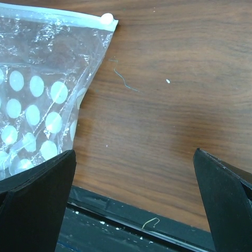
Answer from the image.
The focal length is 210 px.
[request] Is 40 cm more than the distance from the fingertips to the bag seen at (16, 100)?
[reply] yep
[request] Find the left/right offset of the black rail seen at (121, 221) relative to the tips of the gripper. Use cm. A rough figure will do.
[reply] 2 cm left
